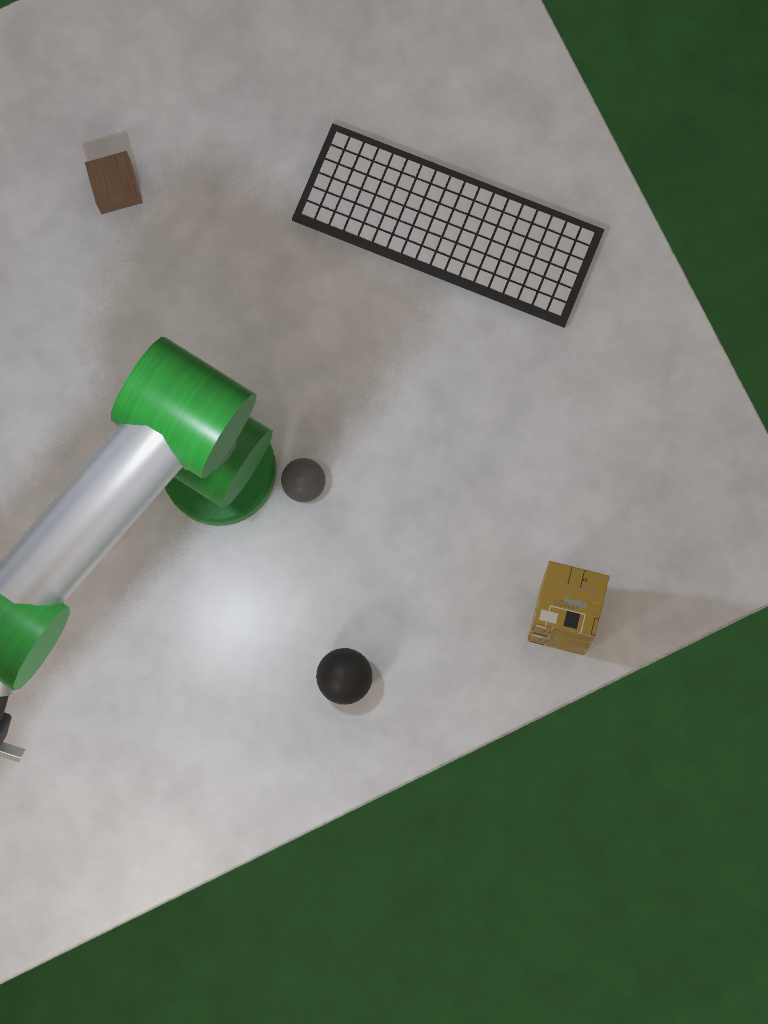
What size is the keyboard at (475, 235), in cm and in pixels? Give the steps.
Actual size ≈ 35.7 cm
Opposite edges: (312, 171), (584, 278)
Size in pixels = √((584 − 312)² + (278 − 171)²) = 292 px
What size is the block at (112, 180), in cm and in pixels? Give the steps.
Actual size ≈ 6.6 cm
Opposite edges: (106, 156), (120, 208)
Size in pixels = √((120 − 106)² + (208 − 156)²) = 54 px
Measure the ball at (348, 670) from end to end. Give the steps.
Actual size ≈ 6.5 cm
Opposite edges: (324, 695), (364, 656)
Size in pixels = √((364 − 324)² + (695 − 656)²) = 56 px
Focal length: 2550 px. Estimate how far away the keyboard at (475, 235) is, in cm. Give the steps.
Depth = focal length × actual size ÷ size in pixels = 2550 × 35.7 ÷ 292 = 311.8 cm
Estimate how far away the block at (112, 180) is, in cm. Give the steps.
Depth = focal length × actual size ÷ size in pixels = 2550 × 6.6 ÷ 54 = 311.7 cm
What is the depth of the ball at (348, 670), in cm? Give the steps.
Depth = focal length × actual size ÷ size in pixels = 2550 × 6.5 ÷ 56 = 296.0 cm
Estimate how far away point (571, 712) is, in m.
3.89
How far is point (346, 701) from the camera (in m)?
2.99
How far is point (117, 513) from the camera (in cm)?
264.0
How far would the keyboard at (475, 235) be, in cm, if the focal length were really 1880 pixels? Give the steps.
Depth = focal length × actual size ÷ size in pixels = 1880 × 35.7 ÷ 292 = 229.8 cm
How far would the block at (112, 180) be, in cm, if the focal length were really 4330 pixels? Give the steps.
Depth = focal length × actual size ÷ size in pixels = 4330 × 6.6 ÷ 54 = 529.2 cm
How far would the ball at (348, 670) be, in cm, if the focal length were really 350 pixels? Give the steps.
Depth = focal length × actual size ÷ size in pixels = 350 × 6.5 ÷ 56 = 40.6 cm
